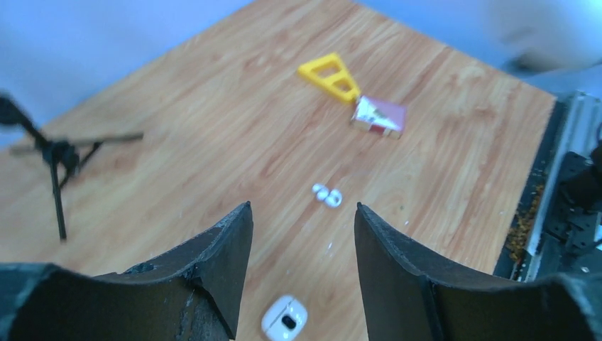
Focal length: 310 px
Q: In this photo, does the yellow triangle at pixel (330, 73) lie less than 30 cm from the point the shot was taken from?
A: no
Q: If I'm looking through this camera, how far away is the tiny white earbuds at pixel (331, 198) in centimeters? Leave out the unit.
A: 47.1
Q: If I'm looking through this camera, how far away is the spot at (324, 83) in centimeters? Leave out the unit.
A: 59.5
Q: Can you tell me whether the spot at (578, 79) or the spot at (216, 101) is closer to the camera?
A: spot at (216, 101)
